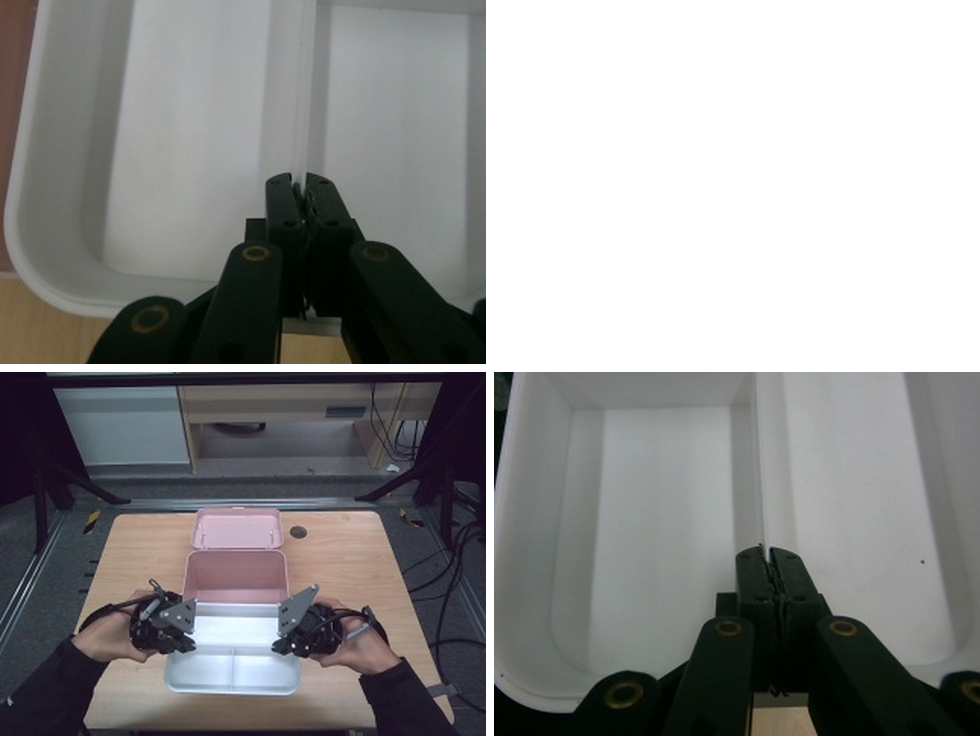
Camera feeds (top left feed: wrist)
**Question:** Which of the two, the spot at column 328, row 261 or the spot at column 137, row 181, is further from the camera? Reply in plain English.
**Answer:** The more distant is the spot at column 137, row 181.

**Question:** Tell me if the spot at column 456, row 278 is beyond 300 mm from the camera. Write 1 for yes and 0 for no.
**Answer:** 0

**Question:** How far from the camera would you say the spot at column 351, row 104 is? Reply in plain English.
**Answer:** Somewhere near 186 mm.

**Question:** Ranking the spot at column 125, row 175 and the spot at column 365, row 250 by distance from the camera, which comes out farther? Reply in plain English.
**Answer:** the spot at column 125, row 175

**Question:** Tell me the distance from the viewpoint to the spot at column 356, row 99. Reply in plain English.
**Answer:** It's about 186 mm away.

